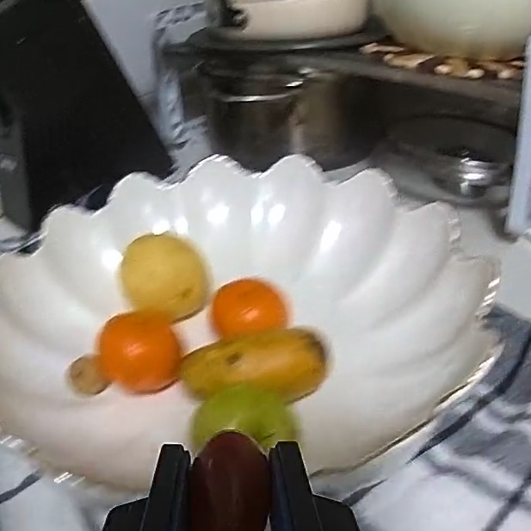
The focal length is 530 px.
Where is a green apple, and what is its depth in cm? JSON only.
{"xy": [245, 409], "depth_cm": 21.9}
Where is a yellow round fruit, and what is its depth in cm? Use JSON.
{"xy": [164, 276], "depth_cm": 31.1}
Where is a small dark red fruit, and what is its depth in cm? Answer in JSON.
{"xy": [231, 482], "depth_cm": 10.7}
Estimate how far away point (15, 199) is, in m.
0.47
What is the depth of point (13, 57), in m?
0.38
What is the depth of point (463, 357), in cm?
23.1
